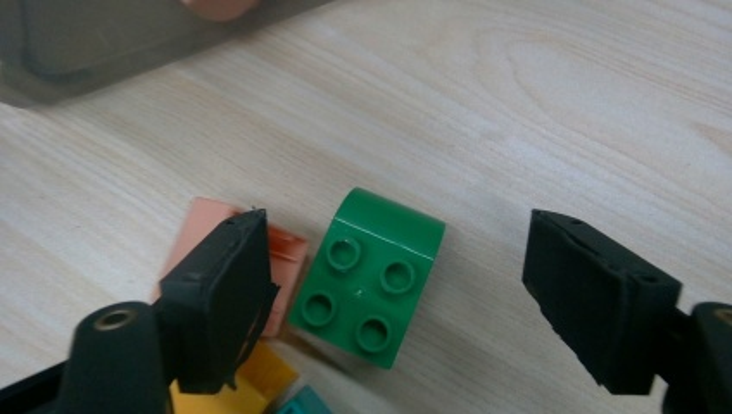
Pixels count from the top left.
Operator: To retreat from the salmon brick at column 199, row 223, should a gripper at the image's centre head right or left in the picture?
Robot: right
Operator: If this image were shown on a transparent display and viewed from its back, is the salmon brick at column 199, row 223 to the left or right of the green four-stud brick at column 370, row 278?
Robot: right
